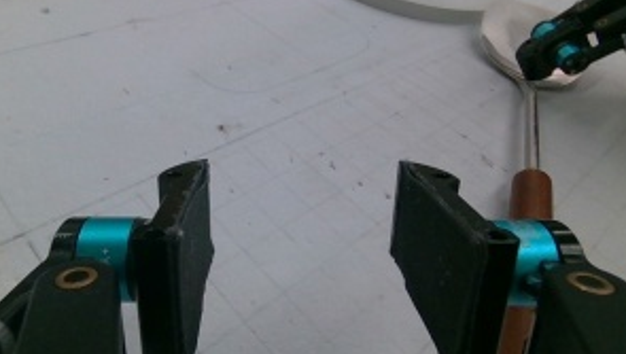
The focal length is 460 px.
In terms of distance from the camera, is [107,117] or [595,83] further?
[595,83]

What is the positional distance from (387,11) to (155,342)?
0.362 meters

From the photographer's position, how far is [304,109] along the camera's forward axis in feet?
0.863

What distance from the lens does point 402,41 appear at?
35.2cm

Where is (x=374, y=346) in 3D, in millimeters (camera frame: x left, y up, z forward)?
(-21, -61, 169)

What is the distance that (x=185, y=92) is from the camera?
0.816 feet

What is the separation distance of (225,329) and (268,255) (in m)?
0.037

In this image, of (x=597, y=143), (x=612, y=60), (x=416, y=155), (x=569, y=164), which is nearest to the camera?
(x=416, y=155)

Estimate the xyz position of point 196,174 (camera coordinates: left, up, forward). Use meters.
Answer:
(0.025, 0.000, 0.094)

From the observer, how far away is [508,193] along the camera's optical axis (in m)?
0.250

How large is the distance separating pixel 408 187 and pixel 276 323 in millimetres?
85

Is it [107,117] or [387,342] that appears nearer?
[387,342]

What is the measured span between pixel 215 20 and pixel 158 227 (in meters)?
0.272

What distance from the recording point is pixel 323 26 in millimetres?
342

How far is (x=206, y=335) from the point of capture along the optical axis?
0.510 ft

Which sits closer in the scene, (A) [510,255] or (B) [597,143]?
(A) [510,255]

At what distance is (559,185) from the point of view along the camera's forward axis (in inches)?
10.46

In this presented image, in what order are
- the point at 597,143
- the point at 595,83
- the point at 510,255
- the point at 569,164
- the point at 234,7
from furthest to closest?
1. the point at 595,83
2. the point at 234,7
3. the point at 597,143
4. the point at 569,164
5. the point at 510,255

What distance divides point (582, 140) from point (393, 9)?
0.172m

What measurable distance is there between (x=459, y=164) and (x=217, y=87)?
5.51 inches

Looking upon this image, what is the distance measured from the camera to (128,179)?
195 mm

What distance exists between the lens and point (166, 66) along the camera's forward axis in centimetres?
26.2

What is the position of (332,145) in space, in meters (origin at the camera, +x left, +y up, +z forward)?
(-0.009, 0.017, 0.245)
